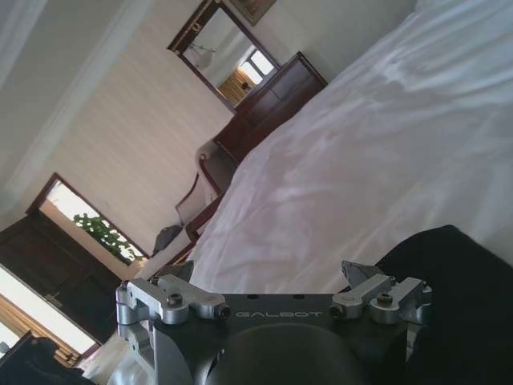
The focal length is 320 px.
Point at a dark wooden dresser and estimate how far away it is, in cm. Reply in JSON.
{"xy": [296, 82], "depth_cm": 283.0}
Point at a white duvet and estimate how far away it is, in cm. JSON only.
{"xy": [399, 151], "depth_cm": 37.4}
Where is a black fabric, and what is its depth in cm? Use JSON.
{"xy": [170, 233], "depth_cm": 367.8}
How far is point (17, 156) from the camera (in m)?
3.85
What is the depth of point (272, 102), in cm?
293.3
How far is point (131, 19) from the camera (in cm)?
327.4
